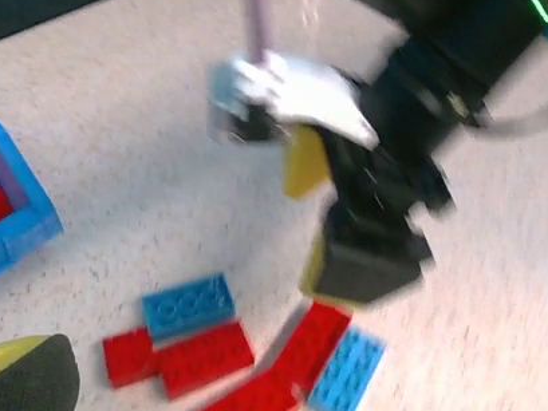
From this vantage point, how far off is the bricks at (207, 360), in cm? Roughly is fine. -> Close to 37 cm.
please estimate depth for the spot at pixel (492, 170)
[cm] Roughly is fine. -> Close to 53 cm.
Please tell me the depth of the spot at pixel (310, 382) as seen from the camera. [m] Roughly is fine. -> Close to 0.37 m.
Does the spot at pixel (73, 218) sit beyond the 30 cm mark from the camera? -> yep
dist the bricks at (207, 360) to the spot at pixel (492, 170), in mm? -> I'd say 349 mm.
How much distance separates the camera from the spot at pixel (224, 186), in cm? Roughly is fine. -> The depth is 50 cm.
